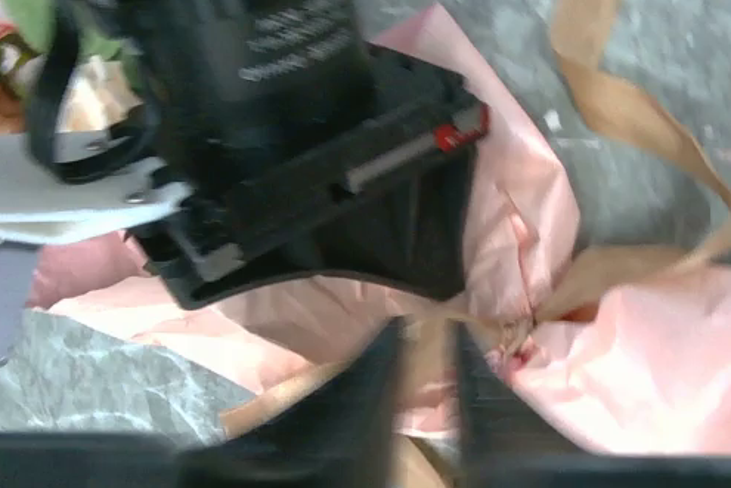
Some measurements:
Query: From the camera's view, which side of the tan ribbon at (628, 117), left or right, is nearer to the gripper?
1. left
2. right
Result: 1
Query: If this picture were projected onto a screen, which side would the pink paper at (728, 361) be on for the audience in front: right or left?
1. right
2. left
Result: 1
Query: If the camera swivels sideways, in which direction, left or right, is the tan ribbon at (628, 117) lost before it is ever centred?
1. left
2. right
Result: 1
